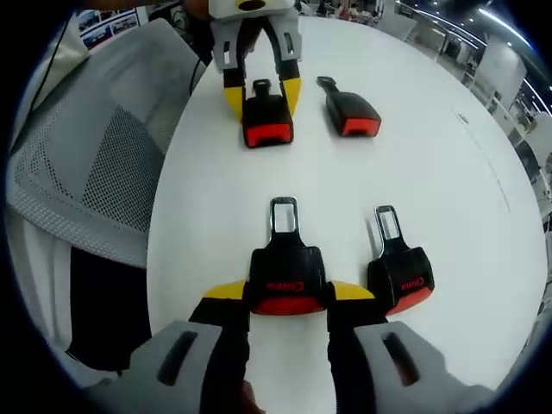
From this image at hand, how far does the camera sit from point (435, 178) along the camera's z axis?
7.26 inches

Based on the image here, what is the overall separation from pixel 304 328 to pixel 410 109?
0.41 meters

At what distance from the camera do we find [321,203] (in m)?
0.17

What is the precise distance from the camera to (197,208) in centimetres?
16.4

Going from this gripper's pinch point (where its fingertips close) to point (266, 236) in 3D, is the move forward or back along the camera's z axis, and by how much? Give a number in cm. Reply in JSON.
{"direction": "forward", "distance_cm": 2.7}

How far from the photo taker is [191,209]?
0.537 ft

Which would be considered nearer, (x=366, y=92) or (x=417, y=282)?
(x=417, y=282)

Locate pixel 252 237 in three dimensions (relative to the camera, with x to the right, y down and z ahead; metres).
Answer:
(-0.025, 0.026, 0.152)

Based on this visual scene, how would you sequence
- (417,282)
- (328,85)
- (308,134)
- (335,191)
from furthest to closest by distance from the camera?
1. (328,85)
2. (308,134)
3. (335,191)
4. (417,282)

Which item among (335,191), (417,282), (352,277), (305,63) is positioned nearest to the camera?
(417,282)

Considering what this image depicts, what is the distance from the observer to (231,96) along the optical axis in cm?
17.1

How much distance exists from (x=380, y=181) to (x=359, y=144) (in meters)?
0.06

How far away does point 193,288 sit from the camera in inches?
5.16

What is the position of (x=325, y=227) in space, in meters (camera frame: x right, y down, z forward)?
(0.038, 0.017, 0.156)

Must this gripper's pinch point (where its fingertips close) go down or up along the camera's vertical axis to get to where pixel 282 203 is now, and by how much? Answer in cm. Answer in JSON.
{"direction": "up", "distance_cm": 6.5}

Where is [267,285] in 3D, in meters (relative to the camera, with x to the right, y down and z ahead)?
(-0.009, 0.050, 0.110)

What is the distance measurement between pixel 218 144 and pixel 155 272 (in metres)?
0.16

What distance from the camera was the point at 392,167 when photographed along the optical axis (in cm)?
18.9

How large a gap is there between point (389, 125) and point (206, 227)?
28.5 cm

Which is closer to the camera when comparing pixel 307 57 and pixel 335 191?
pixel 335 191

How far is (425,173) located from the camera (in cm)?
18.7

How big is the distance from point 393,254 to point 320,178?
0.10 m

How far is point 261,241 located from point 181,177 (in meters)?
0.12

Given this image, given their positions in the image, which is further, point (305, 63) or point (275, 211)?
point (305, 63)

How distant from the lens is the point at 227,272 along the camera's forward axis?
13.9cm

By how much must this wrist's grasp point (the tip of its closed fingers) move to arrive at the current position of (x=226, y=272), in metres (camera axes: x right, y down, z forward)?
(-0.049, -0.009, 0.013)

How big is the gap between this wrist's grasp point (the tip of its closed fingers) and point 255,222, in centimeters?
6.5
